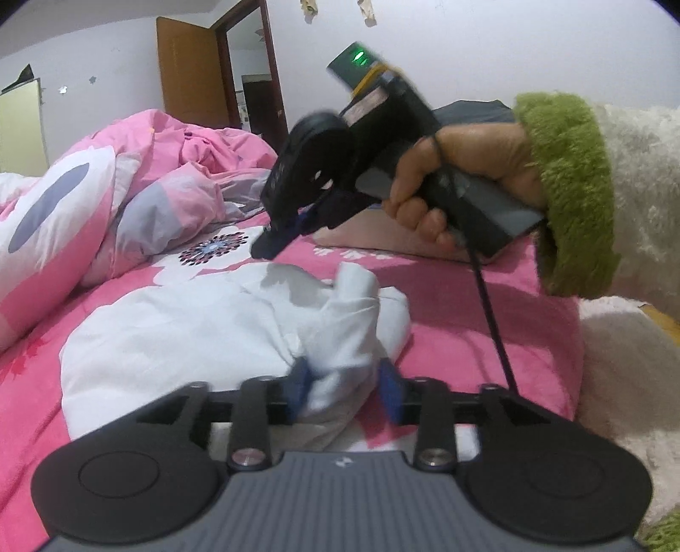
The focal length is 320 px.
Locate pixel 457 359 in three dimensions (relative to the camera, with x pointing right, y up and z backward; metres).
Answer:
(0.071, -0.044, -0.186)

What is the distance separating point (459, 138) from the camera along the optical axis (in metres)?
0.16

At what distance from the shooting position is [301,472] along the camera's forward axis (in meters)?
0.06

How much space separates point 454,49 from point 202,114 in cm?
222.2

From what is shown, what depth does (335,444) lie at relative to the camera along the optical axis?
136 mm

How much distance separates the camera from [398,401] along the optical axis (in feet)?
0.31

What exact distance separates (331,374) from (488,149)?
0.14 meters

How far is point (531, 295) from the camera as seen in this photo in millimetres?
228

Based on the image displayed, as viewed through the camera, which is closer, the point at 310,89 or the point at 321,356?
the point at 321,356

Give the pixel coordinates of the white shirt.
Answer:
(204, 327)

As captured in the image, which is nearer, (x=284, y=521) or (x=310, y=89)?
(x=284, y=521)

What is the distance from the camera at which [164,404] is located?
7.7cm

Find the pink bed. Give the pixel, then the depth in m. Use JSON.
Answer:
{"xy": [468, 331], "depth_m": 0.207}

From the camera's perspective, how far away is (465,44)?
1076 millimetres

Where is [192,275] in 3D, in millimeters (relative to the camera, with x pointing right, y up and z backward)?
(-219, 18, -424)

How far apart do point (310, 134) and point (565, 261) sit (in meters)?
0.16

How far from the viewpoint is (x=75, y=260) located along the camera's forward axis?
40.3 centimetres

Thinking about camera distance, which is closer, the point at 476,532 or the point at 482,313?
the point at 476,532

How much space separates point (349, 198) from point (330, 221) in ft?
0.09
